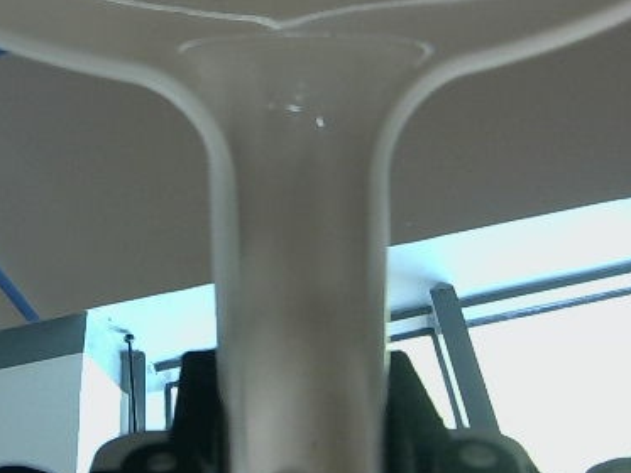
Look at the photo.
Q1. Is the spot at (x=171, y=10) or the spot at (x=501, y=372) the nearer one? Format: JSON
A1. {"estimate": "spot at (x=171, y=10)"}

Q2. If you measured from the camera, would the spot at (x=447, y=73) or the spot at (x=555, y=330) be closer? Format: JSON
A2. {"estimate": "spot at (x=447, y=73)"}

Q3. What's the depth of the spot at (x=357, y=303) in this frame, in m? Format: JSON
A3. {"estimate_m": 0.138}

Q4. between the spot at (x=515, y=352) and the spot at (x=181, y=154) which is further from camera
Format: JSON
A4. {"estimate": "spot at (x=515, y=352)"}

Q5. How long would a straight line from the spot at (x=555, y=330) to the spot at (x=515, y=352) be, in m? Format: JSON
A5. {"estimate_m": 0.121}

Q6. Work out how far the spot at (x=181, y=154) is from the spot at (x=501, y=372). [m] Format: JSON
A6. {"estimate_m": 1.730}

